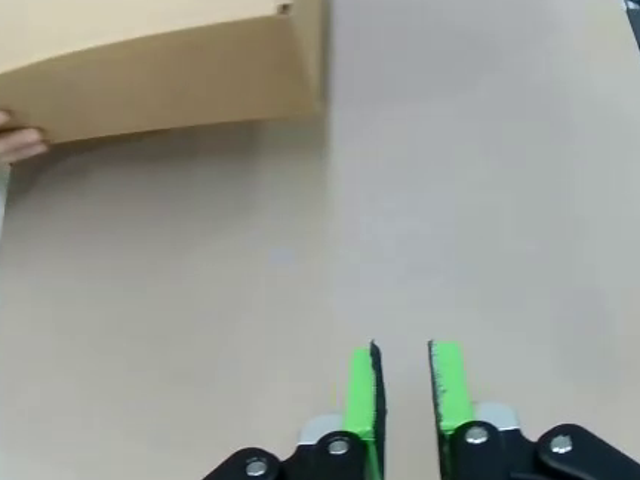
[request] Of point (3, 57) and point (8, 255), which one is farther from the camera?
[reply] point (8, 255)
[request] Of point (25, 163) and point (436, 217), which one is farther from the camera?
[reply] point (25, 163)
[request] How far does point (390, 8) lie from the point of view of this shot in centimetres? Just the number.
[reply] 44.8
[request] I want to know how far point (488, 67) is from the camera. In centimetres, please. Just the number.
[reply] 41.9
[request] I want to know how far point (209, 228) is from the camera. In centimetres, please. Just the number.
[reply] 41.9
